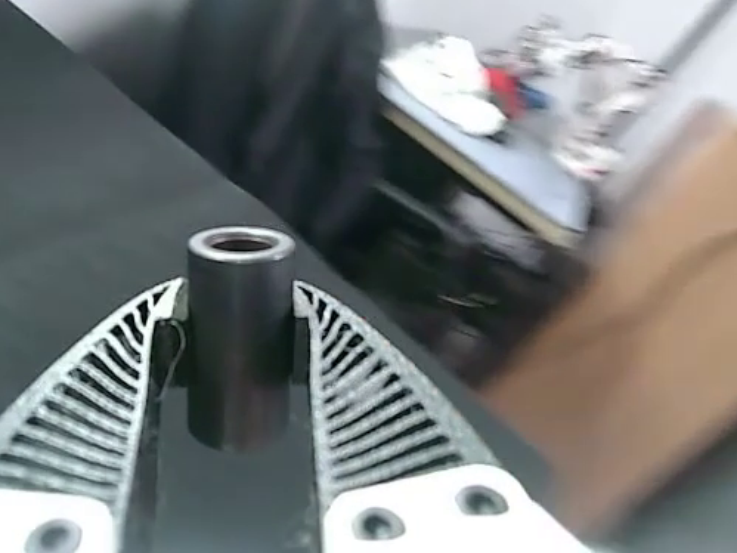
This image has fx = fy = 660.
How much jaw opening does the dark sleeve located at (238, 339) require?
2.0 cm or so.
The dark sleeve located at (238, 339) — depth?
12.3 cm, roughly.
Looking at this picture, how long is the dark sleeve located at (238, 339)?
Probably 4.3 cm.
